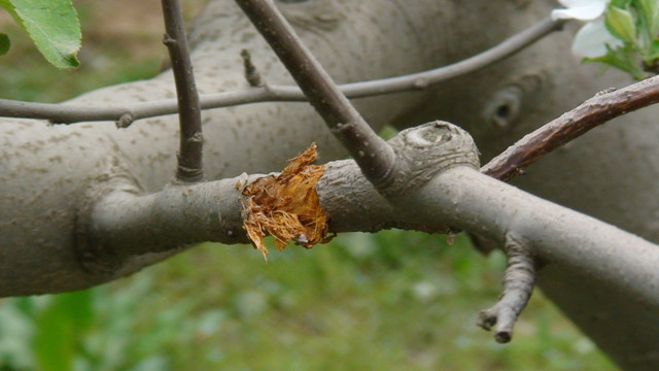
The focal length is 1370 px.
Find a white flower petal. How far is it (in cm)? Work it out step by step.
Pixel: (593, 40)
Endpoints: (573, 47), (613, 35)
Size in pixels = √((613 − 573)² + (47 − 35)²) = 42 px
Physical size ≈ 1.7 cm
Depth = focal length × physical size ÷ size in pixels = 1370 × 1.7 ÷ 42 = 55.5 cm
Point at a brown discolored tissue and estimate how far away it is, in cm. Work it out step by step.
Pixel: (287, 205)
Endpoints: (261, 251), (315, 143)
Size in pixels = √((315 − 261)² + (251 − 143)²) = 121 px
Physical size ≈ 4.0 cm
Depth = focal length × physical size ÷ size in pixels = 1370 × 4.0 ÷ 121 = 45.3 cm
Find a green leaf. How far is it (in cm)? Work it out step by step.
Pixel: (620, 61)
Endpoints: (584, 58), (645, 72)
Size in pixels = √((645 − 584)² + (72 − 58)²) = 63 px
Physical size ≈ 2.4 cm
Depth = focal length × physical size ÷ size in pixels = 1370 × 2.4 ÷ 63 = 52.2 cm
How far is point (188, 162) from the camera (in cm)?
47.6
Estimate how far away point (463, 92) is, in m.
0.680
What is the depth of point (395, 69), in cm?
66.3
